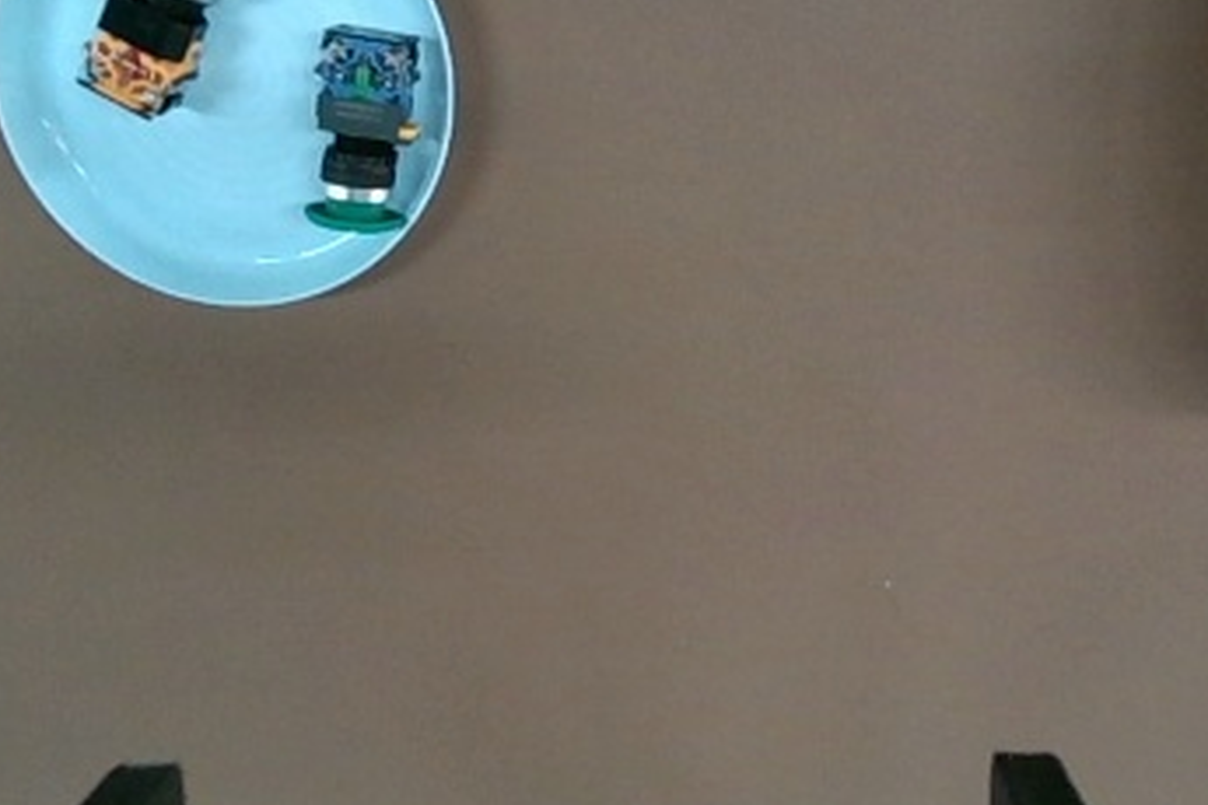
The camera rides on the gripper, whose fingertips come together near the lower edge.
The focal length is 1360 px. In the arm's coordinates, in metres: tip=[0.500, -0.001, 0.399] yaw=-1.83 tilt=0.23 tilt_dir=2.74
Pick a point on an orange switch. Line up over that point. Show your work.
Orange switch: pixel (152, 29)
Where the gripper would land: (689, 112)
Error right in the image ≈ -0.203 m
Error up in the image ≈ 0.040 m
Image right, in the arm's axes = (cos(yaw), sin(yaw)) = (cos(-1.83), sin(-1.83)) = (-0.256, -0.967)
Image up, in the arm's axes = (-sin(yaw), cos(yaw)) = (0.967, -0.256)
Move = error right × image right + error up × image up = -0.203 × (-0.256, -0.967) + 0.040 × (0.967, -0.256) = (0.091, 0.186) m
Goal = tip + move = (0.500, -0.001) + (0.091, 0.186) = (0.591, 0.185) m
Length of the move = √(0.091² + 0.186²) = 0.207 m
Lined up before moving (within 0.02 m)? 0.207 ≥ 0.02, so no
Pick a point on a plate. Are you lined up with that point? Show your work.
Plate: pixel (222, 222)
Where the gripper would land: (689, 112)
Error right in the image ≈ -0.195 m
Error up in the image ≈ -0.044 m
Image right, in the arm's axes = (cos(yaw), sin(yaw)) = (cos(-1.83), sin(-1.83)) = (-0.256, -0.967)
Image up, in the arm's axes = (-sin(yaw), cos(yaw)) = (0.967, -0.256)
Move = error right × image right + error up × image up = -0.195 × (-0.256, -0.967) + (-0.044) × (0.967, -0.256) = (0.007, 0.200) m
Goal = tip + move = (0.500, -0.001) + (0.007, 0.200) = (0.507, 0.199) m
Length of the move = √(0.007² + 0.200²) = 0.200 m
Lined up (within 0.02 m)? 0.200 ≥ 0.02, so no
